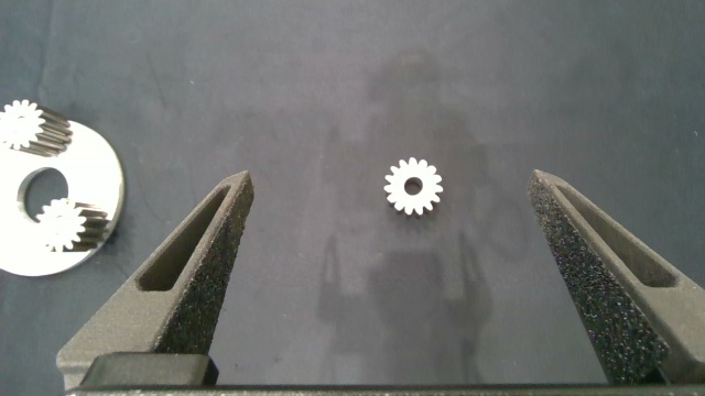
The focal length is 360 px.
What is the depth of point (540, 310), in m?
0.269
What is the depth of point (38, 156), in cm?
31.5
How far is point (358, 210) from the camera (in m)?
0.293
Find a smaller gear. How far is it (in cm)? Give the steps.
Pixel: (414, 174)
Opposite edges: (410, 214), (416, 160)
Span in the image = sqrt((416 - 410)^2 + (214 - 160)^2) = 54 px
Physical span: about 4.1 cm
Depth = focal length * physical span / span in the image = 360 * 4.1 / 54 = 27.3 cm
